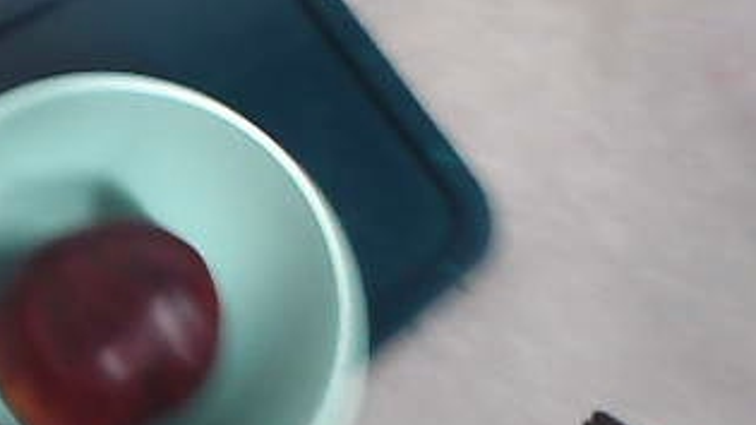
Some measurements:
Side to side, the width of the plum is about 6 cm.
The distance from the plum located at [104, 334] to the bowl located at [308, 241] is 6 cm.
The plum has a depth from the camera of 29 cm.
